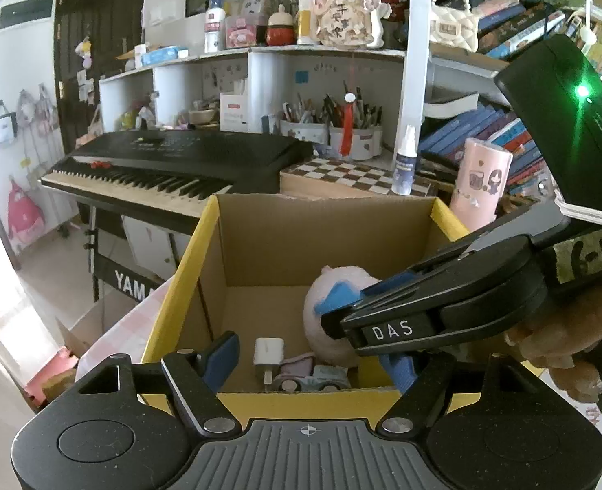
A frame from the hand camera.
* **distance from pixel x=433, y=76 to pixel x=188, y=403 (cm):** 88.7
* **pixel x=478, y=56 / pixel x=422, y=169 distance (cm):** 27.5
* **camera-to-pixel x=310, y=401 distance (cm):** 11.6
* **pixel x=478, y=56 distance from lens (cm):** 41.7
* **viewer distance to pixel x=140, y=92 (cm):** 107.4
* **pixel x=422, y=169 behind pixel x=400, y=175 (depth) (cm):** 13.0
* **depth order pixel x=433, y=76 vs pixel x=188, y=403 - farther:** pixel x=433, y=76
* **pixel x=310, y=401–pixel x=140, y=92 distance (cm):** 140.1
